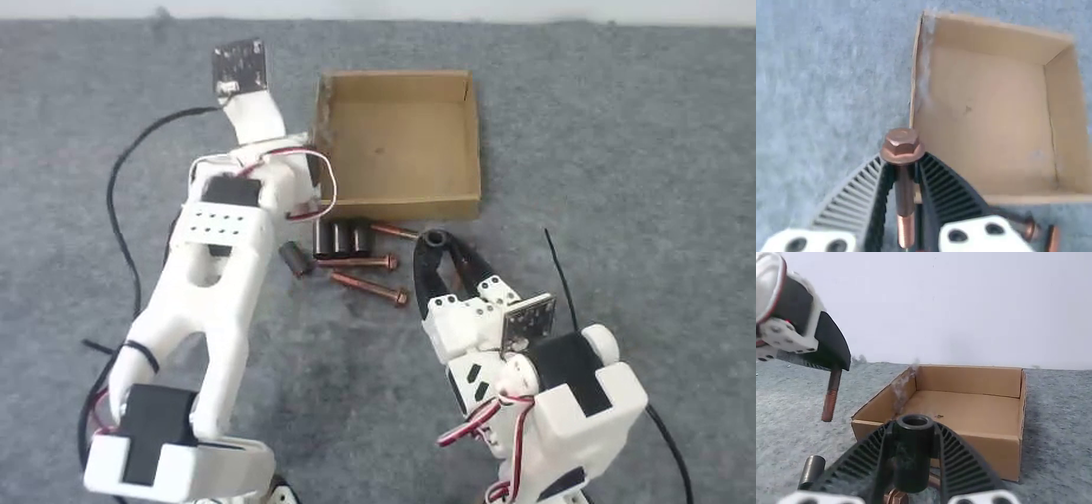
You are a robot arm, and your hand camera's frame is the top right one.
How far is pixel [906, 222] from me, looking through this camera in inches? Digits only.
5.5
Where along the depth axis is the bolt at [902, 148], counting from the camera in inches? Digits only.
4.2
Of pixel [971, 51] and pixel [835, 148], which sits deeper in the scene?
pixel [971, 51]
